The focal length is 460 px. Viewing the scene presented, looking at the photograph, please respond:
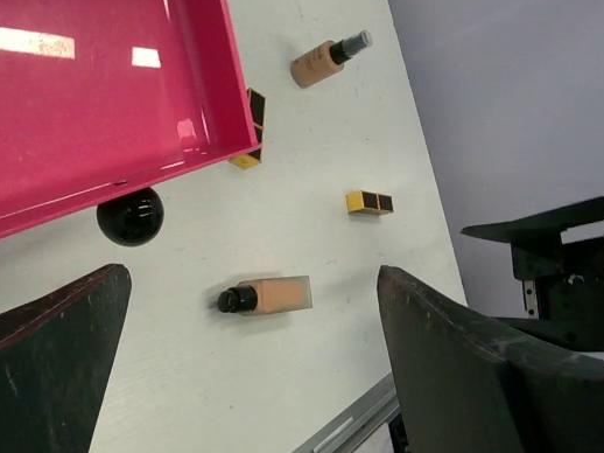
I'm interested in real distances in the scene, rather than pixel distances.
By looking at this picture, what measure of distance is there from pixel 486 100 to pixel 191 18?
66.9 centimetres

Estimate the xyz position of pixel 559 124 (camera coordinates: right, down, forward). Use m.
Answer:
(0.401, -0.160, 0.742)

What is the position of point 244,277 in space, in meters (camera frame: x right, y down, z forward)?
(-0.054, 0.047, 0.425)

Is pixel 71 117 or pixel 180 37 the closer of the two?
pixel 71 117

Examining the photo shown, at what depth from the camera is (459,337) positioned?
0.089 meters

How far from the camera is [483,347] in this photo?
8.4 centimetres

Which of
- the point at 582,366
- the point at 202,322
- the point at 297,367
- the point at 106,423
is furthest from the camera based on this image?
the point at 297,367

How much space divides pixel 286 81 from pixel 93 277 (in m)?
0.444

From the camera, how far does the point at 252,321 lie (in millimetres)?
422

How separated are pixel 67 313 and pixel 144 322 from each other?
249 millimetres

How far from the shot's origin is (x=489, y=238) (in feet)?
1.503

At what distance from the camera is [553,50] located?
2.390 feet

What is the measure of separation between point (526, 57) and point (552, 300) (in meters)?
0.479

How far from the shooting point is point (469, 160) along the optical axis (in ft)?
2.724

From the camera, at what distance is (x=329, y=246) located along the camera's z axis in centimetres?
53.3

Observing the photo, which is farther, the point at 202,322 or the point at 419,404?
the point at 202,322

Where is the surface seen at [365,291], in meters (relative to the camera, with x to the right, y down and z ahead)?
(0.077, 0.080, 0.573)

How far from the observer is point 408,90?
78.4 cm

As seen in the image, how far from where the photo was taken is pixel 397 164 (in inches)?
27.65

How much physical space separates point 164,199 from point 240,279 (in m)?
0.103

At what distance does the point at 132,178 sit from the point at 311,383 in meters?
0.321

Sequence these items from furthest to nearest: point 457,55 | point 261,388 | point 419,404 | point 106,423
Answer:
1. point 457,55
2. point 261,388
3. point 106,423
4. point 419,404

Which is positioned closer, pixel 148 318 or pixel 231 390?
pixel 148 318
